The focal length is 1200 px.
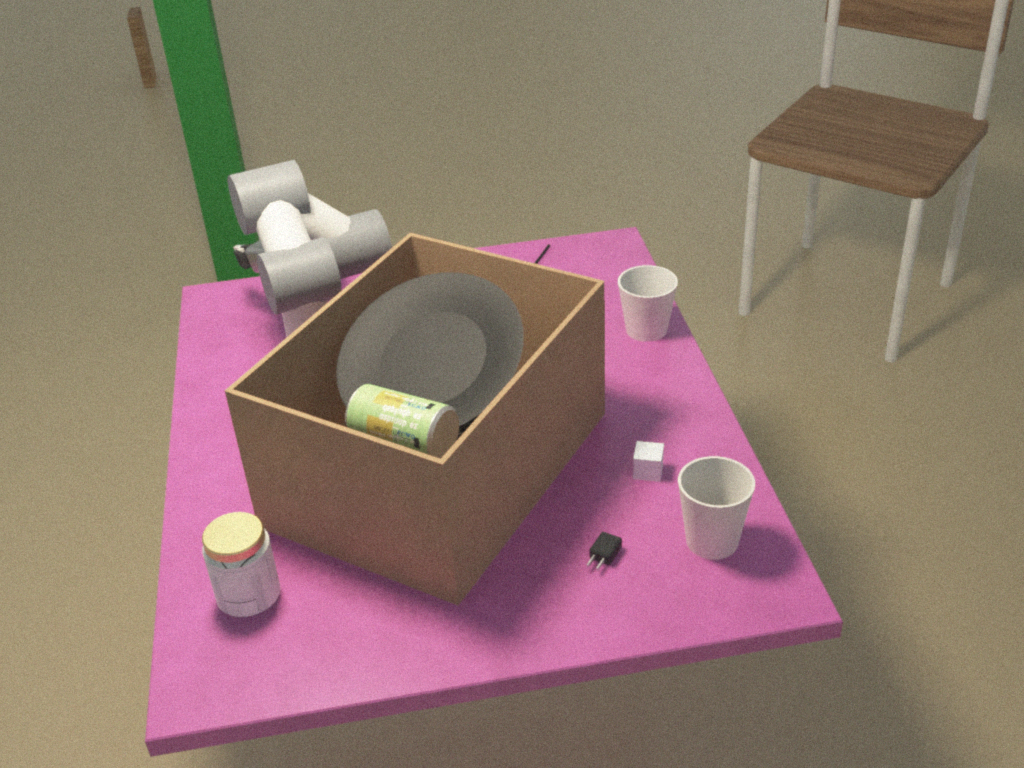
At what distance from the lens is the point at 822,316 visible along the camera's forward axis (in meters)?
3.00

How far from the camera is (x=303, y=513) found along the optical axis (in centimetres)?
147.0

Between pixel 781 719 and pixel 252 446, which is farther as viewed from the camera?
pixel 781 719

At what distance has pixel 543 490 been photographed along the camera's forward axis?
1.56 metres

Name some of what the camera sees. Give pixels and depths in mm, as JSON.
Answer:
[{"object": "plate", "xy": [435, 342], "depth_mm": 1532}, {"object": "charger", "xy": [604, 549], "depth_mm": 1453}]

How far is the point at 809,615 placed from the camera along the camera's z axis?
137.9cm

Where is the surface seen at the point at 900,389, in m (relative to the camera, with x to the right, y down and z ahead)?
(0.888, 0.013, 2.753)

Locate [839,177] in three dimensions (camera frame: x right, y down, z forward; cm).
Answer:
(72.1, -45.4, 265.2)

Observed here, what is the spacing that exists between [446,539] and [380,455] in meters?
0.12

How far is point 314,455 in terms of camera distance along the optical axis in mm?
1391

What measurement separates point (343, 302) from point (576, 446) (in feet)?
1.20

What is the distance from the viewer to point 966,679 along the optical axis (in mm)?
2099

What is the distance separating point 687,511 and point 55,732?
1.30m

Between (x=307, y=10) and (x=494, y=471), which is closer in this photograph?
(x=494, y=471)

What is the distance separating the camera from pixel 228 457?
65.12 inches

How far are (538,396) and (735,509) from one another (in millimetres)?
270

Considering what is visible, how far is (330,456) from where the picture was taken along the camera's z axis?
137.7 cm

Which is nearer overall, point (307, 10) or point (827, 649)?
point (827, 649)
